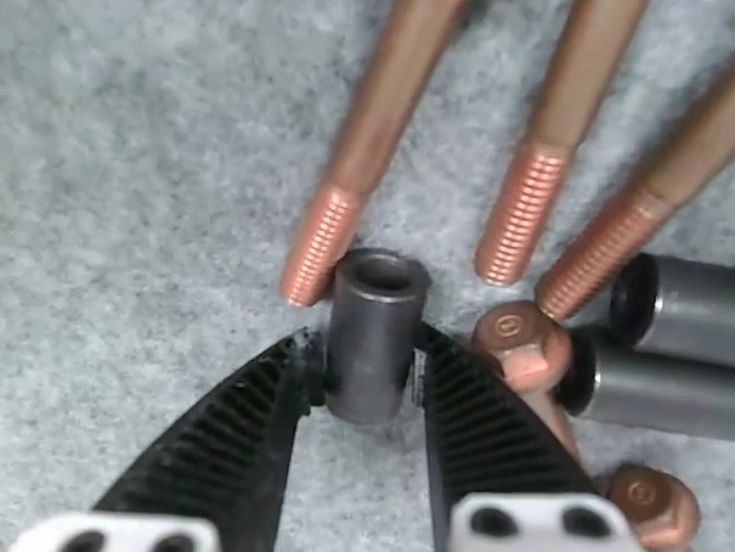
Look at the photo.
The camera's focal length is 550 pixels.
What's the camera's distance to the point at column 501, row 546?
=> 2.9 inches
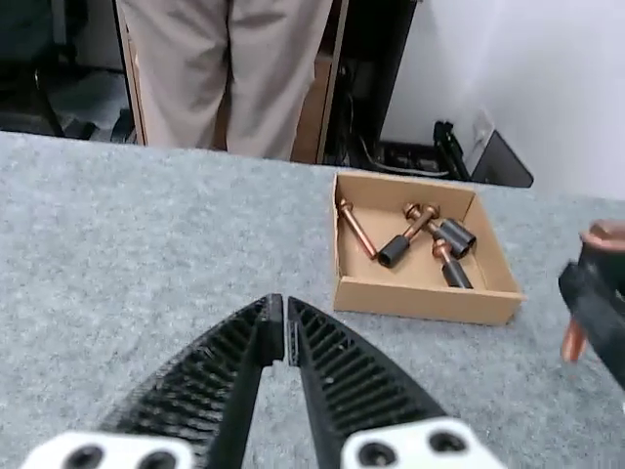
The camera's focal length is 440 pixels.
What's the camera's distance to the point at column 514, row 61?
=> 49.8 inches
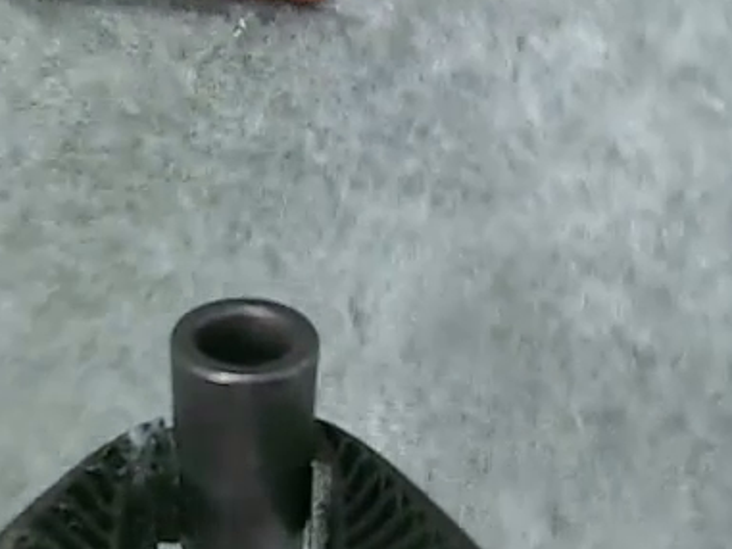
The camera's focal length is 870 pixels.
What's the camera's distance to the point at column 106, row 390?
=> 7.9 inches
